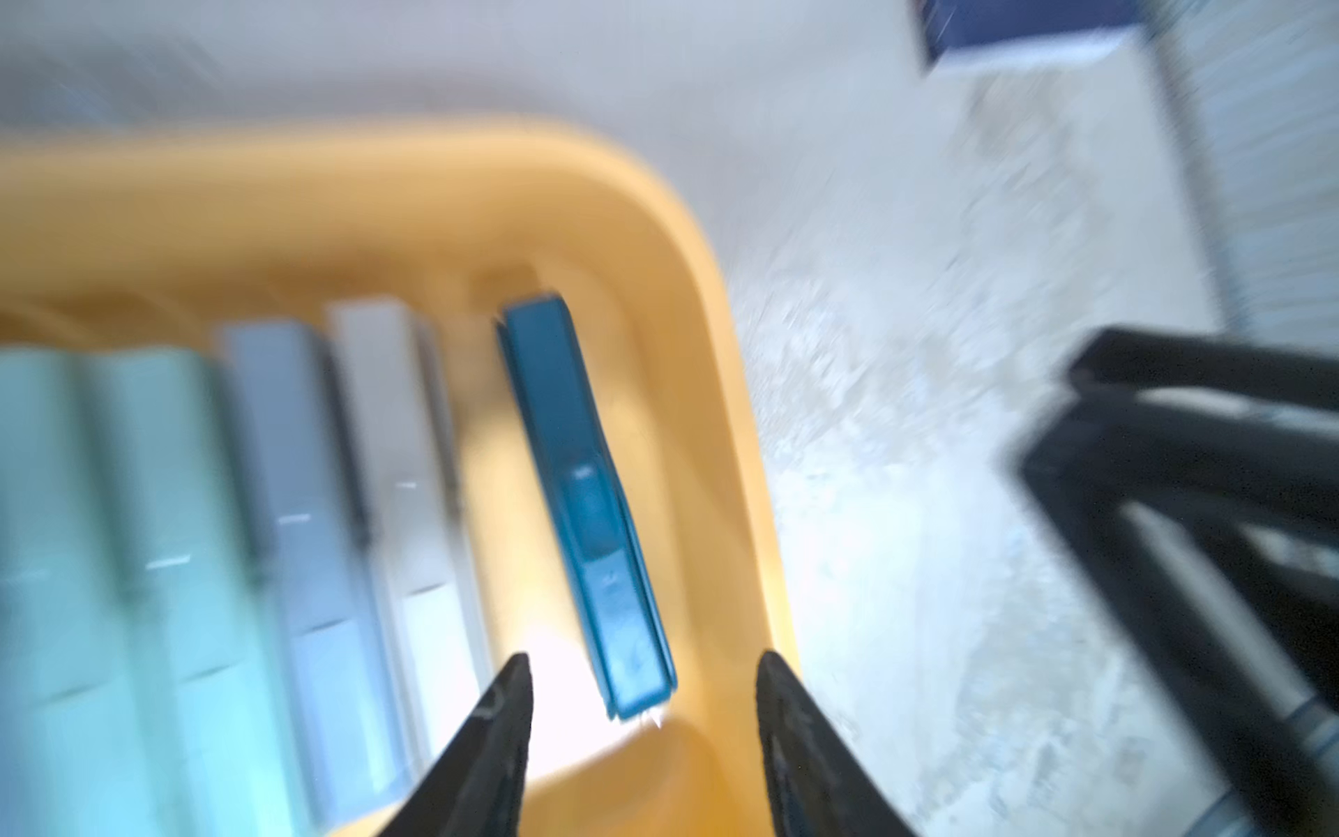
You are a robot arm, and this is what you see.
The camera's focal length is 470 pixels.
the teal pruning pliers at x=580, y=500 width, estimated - 1.0in.
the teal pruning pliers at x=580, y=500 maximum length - 5.5in.
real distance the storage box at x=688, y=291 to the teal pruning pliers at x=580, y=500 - 2.9in.
